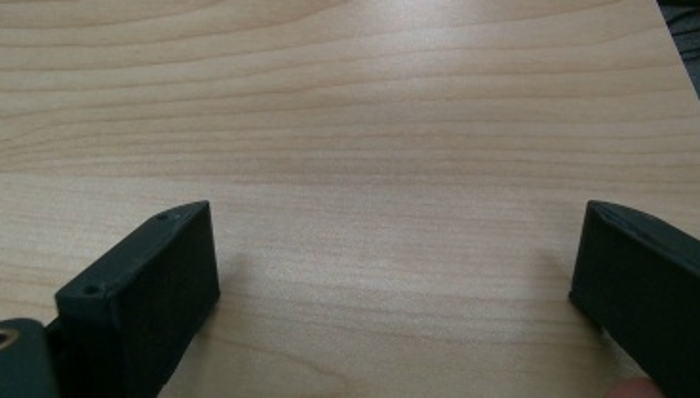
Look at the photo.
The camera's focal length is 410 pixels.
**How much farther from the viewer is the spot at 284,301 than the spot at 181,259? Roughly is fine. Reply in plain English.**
Along the optical axis, the spot at 284,301 is offset behind the spot at 181,259 by 3 centimetres.

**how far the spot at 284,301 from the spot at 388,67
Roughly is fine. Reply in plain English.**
The distance separating the spot at 284,301 and the spot at 388,67 is roughly 8 centimetres.

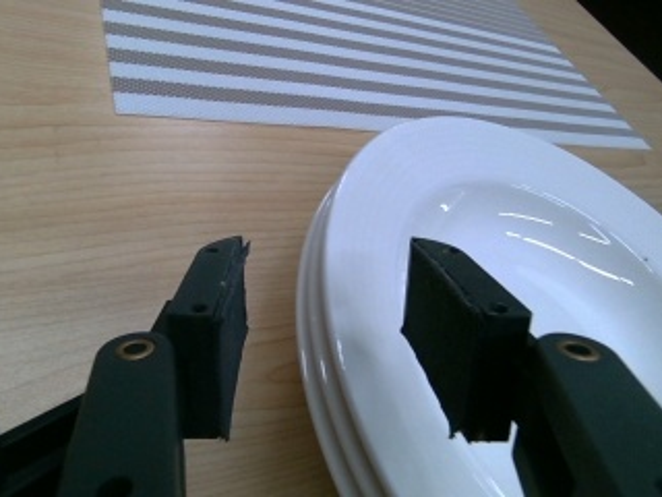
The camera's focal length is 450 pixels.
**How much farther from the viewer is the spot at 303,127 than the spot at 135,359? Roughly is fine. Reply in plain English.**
Along the optical axis, the spot at 303,127 is offset behind the spot at 135,359 by 18 centimetres.

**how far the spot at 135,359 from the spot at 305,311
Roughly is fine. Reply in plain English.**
The distance separating the spot at 135,359 and the spot at 305,311 is roughly 7 centimetres.

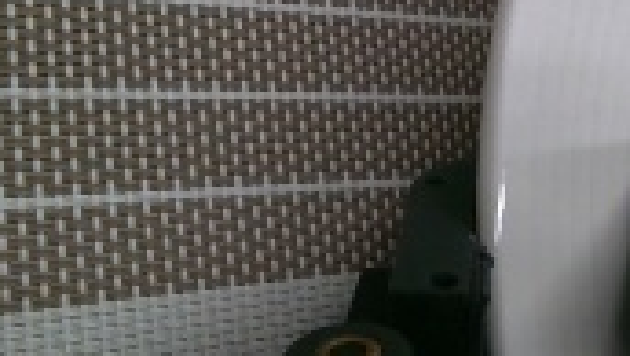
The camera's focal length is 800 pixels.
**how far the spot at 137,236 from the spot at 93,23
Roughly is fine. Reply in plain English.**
The distance separating the spot at 137,236 and the spot at 93,23 is roughly 3 centimetres.

